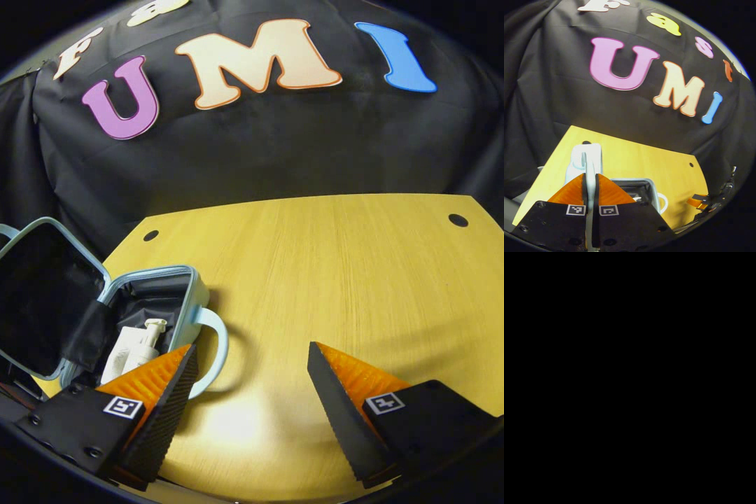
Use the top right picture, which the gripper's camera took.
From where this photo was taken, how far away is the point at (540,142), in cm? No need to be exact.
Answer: 66cm
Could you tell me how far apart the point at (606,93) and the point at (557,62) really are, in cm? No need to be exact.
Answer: 35cm
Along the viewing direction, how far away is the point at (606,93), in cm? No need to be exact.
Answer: 58cm
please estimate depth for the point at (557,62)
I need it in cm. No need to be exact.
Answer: 43cm
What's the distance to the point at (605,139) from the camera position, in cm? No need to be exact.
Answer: 68cm
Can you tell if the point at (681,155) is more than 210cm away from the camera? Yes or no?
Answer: No
